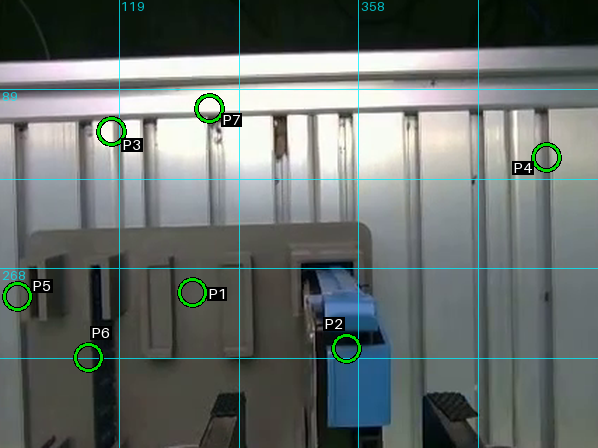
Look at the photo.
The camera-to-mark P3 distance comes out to 13.4 in.
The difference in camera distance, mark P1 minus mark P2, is 5.9 in.
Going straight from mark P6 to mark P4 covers 12.0 in.
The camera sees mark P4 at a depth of 13.3 in.
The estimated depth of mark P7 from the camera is 13.3 in.
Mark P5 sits 13.5 in from the camera.
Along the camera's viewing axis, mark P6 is 13.2 in out.
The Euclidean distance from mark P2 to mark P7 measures 8.0 in.
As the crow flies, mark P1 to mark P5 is 4.4 in.
